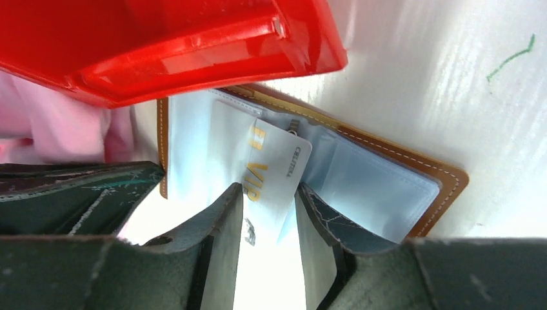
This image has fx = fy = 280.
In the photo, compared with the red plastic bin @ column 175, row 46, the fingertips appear lower.
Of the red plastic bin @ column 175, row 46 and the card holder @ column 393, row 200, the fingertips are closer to the card holder.
